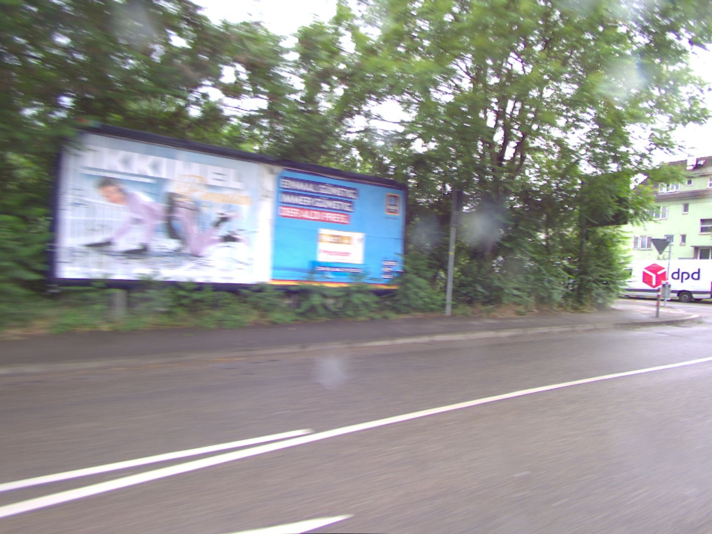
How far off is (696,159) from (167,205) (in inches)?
2123

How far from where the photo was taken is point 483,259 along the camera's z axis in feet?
42.6

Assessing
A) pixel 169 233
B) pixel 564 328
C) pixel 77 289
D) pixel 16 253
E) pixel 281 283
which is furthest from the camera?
pixel 564 328

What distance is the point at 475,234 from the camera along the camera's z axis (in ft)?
48.5

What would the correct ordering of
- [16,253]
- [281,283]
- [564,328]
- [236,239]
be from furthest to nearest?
[564,328] > [281,283] > [236,239] > [16,253]

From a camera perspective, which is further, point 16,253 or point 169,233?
point 169,233

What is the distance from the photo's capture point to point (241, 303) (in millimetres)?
10759

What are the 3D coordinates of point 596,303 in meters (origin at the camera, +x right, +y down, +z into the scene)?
(8.78, 1.27, 16.32)

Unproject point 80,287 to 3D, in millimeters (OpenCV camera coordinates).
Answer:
(-4929, 354, 7651)

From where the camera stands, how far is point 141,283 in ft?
26.7

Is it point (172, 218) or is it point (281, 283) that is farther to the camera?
point (281, 283)

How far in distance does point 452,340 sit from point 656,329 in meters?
7.14

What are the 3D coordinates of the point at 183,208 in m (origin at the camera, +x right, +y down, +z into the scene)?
(-3.42, -1.11, 8.56)

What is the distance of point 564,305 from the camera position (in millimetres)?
14876

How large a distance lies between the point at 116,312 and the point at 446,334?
6.63 metres

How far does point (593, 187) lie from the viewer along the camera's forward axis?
12.3 metres

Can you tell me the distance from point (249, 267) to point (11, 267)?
4.10 meters

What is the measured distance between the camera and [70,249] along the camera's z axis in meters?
7.57

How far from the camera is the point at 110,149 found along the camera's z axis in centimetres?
782

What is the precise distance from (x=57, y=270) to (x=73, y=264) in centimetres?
26

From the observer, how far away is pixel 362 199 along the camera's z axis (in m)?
10.8

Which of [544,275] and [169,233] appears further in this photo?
[544,275]

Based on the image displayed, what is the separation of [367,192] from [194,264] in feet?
14.7
